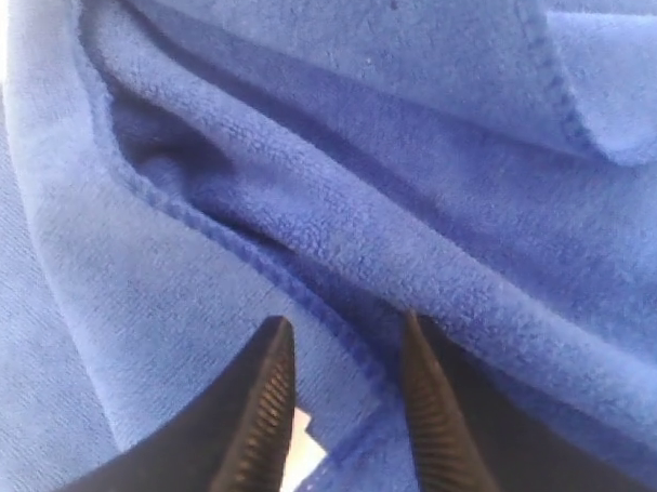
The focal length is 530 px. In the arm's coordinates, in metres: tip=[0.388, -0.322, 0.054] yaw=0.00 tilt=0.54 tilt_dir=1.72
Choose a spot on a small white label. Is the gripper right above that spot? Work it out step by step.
Small white label: pixel (301, 453)
Spot straight below the gripper: (348, 354)
Offset right in the image ~ -0.011 m
Offset up in the image ~ -0.022 m
Image right, in the arm's axes = (cos(yaw), sin(yaw)) = (cos(0.00), sin(0.00)) = (1.000, 0.000)
Image up, in the arm's axes = (-sin(yaw), cos(yaw)) = (0.000, 1.000)
Move = offset right * image right + offset up * image up = -0.011 * (1.000, 0.000) + (-0.022) * (0.000, 1.000) = (-0.011, -0.022) m
Goal = tip + move = (0.388, -0.322) + (-0.011, -0.022) = (0.377, -0.344) m
Length of the move = sqrt((-0.011)**2 + (-0.022)**2) = 0.025 m
Lined up (within 0.02 m)? 0.025 >= 0.02, so no
